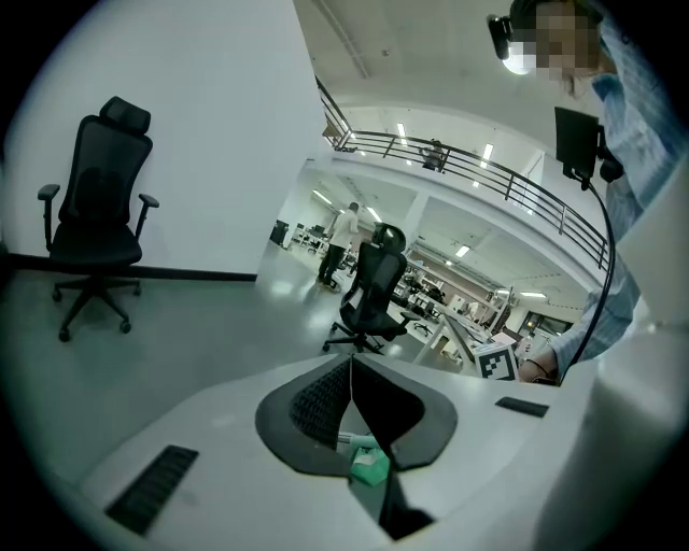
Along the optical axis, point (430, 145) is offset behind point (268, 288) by 0.97 m.
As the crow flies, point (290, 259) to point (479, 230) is 4.43 m.
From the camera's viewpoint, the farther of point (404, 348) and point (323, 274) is point (323, 274).
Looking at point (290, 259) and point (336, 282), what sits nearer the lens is point (336, 282).
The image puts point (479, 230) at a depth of 2.87 m.
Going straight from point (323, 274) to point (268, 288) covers 1.54 m.
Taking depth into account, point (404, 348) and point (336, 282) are 1.77 m apart.
